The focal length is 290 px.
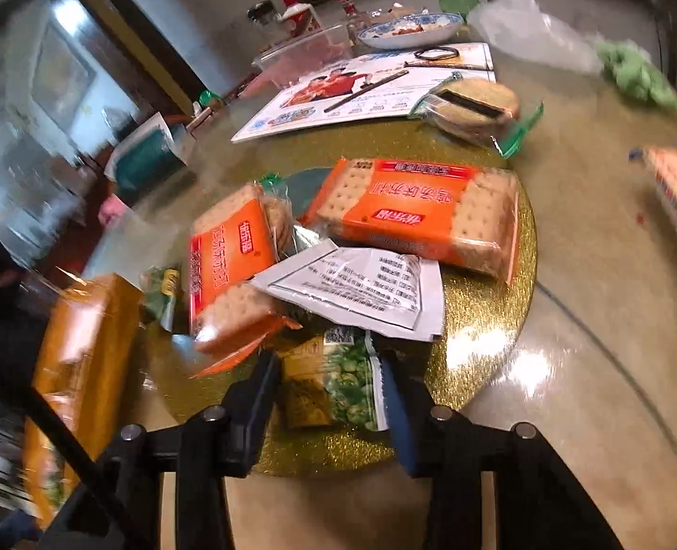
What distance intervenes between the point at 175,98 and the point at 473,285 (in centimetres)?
174.0

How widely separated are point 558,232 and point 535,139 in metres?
0.10

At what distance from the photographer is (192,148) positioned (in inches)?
15.52

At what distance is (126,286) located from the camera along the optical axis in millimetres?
208

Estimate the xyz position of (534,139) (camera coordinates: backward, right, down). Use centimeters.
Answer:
(-18.5, 16.4, -11.4)

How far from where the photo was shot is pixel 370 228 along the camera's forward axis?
14.5 cm

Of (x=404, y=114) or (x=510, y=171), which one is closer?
(x=510, y=171)

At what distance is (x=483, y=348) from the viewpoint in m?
0.12

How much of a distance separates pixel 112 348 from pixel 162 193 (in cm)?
36.1

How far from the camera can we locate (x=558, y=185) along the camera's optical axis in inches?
6.21

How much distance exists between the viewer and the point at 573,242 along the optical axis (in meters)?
0.14

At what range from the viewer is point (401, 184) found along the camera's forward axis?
5.99 inches

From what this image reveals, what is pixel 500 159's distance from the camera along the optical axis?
167mm

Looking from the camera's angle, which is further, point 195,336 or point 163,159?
point 163,159

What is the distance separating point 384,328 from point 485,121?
6.45 inches

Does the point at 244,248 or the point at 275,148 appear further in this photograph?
the point at 275,148

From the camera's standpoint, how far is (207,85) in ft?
4.44

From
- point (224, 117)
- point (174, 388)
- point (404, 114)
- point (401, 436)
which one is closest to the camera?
point (401, 436)

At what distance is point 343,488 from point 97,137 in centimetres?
161.2

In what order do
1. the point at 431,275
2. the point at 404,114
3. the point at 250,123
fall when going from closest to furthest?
the point at 431,275
the point at 404,114
the point at 250,123

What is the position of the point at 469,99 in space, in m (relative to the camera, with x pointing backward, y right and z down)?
(-0.178, 0.100, -0.134)

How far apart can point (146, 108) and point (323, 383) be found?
175.2 centimetres

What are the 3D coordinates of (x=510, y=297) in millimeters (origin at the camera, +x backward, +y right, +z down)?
(-126, 85, 10)
